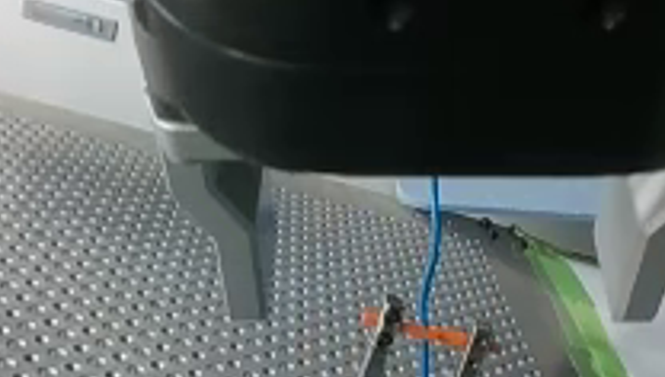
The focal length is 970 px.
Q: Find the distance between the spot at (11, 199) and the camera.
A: 66.3 cm
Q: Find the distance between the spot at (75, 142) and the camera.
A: 80.4 cm
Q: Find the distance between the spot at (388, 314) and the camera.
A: 24.8 cm
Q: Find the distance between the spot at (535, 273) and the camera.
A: 82.8 cm
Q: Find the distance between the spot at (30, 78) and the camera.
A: 132.4 cm
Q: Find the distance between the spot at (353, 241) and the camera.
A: 77.4 cm
